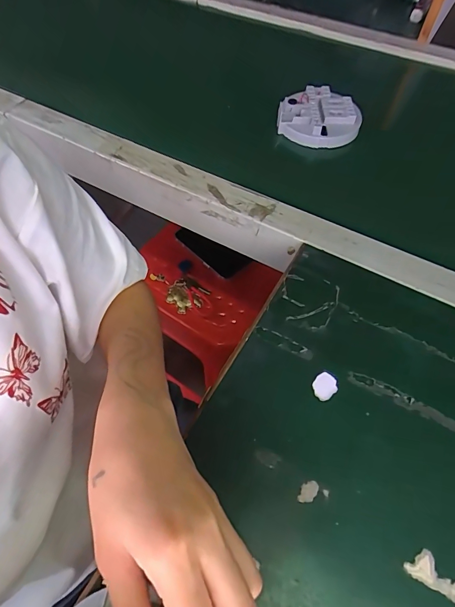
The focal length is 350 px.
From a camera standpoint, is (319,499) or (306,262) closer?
(319,499)

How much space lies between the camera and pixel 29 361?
0.749ft

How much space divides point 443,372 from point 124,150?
393mm

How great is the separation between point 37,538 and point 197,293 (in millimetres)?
424

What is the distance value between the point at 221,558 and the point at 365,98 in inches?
32.14

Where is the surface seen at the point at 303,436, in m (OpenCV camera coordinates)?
(0.055, 0.096, 0.257)

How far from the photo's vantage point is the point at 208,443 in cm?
25.0

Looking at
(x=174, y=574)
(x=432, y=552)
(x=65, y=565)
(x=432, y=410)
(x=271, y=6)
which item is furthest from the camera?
(x=271, y=6)

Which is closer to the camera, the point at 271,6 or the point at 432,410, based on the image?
the point at 432,410

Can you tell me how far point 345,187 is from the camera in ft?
2.525

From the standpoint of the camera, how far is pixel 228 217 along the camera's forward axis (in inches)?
14.82

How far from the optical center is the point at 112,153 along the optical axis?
412mm

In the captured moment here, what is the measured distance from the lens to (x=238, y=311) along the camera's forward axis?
2.089 ft

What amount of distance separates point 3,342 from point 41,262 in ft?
0.182

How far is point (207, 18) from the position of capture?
2.181 ft

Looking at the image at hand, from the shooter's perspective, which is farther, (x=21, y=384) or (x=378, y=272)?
(x=378, y=272)

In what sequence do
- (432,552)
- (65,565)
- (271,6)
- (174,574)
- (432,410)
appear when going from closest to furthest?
1. (174,574)
2. (432,552)
3. (432,410)
4. (65,565)
5. (271,6)

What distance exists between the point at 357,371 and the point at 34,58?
1.202 metres

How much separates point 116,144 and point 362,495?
1.403ft

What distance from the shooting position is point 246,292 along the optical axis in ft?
2.132

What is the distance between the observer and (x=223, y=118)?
708 mm

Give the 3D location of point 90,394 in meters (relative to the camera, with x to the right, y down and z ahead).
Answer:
(-0.147, 0.098, 0.380)

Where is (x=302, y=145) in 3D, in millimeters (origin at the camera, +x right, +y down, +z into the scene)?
(93, -194, 438)
